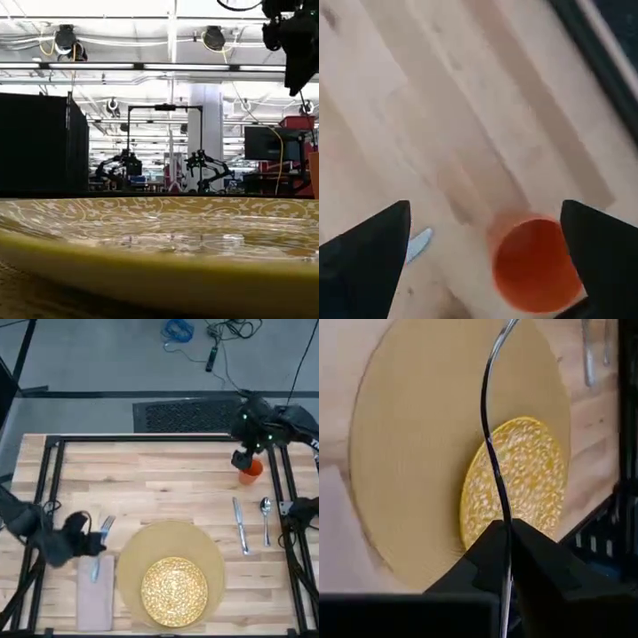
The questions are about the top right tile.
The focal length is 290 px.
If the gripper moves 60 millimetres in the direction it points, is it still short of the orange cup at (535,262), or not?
yes

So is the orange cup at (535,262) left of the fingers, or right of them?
right

